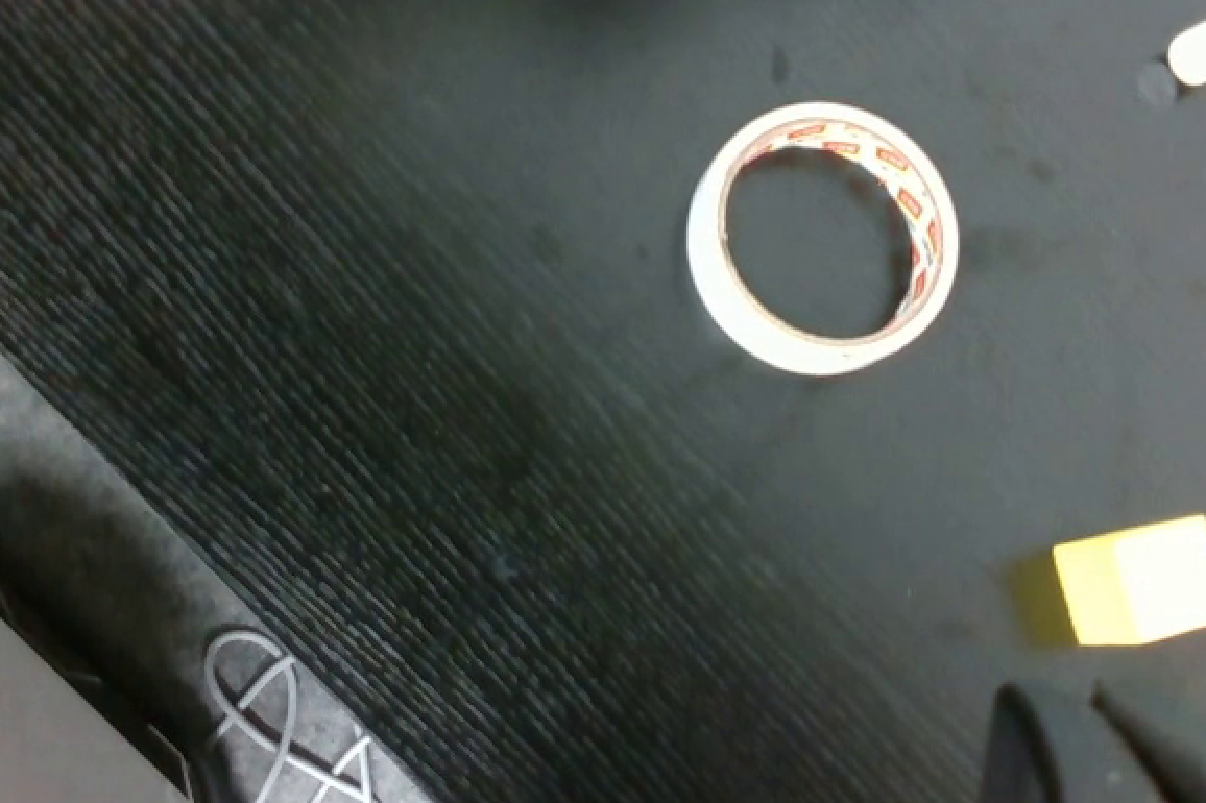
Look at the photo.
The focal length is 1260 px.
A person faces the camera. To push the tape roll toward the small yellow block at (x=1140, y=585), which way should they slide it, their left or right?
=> Left
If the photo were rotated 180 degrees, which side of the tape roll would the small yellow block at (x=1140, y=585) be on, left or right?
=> Left
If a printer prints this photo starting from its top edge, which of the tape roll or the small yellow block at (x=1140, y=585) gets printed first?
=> The tape roll
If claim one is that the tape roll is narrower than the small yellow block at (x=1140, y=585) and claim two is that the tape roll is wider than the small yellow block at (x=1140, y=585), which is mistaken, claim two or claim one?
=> Claim one
